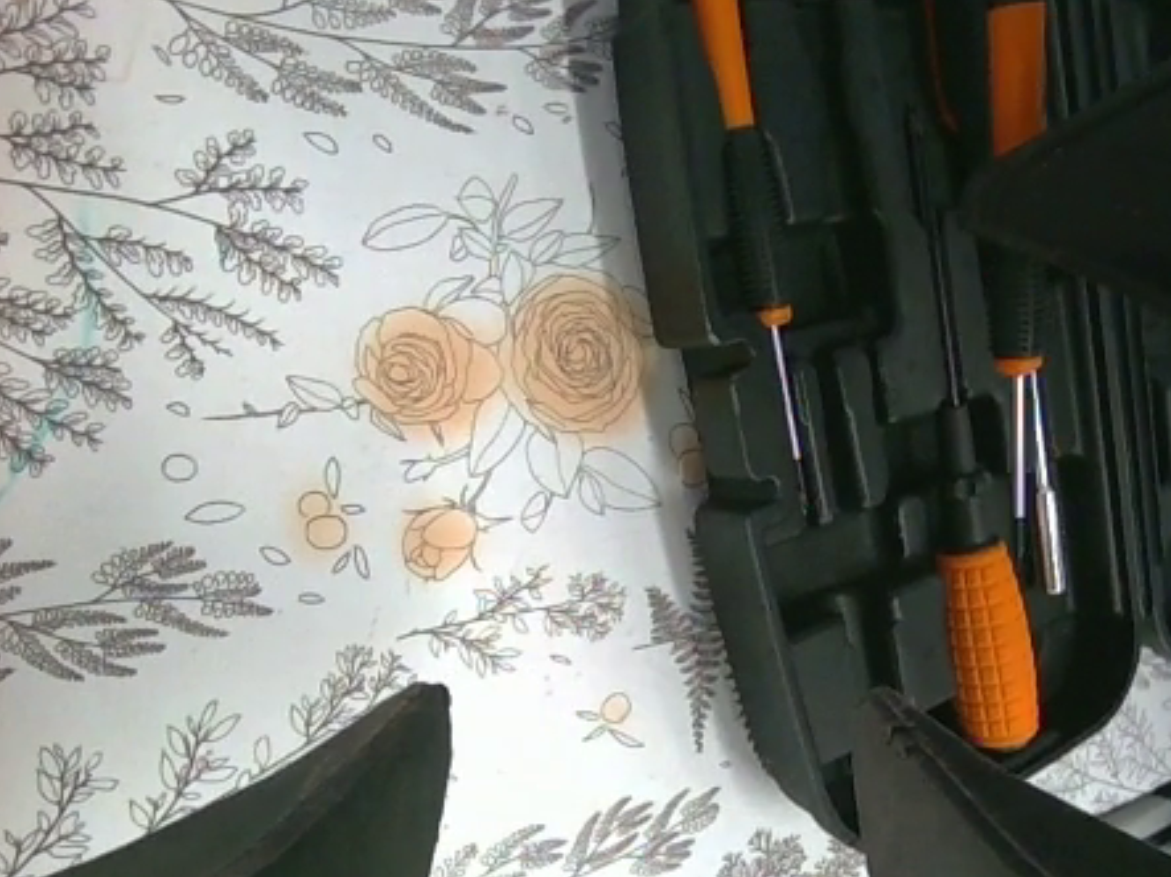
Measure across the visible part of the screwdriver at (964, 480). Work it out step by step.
Real size ~ 18.2 cm
Opposite edges: (906, 115), (1007, 749)
Size in pixels = sqrt((1007 - 906)**2 + (749 - 115)**2) = 642 px
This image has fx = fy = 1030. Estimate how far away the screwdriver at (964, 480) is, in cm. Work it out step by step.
Distance = focal length * real size / size in pixels = 1030 * 18.2 / 642 = 29.2 cm
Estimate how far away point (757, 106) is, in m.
0.243
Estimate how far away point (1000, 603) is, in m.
0.298
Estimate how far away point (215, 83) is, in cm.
20.3
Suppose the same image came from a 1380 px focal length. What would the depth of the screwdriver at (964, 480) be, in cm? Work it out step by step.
Distance = focal length * real size / size in pixels = 1380 * 18.2 / 642 = 39.1 cm
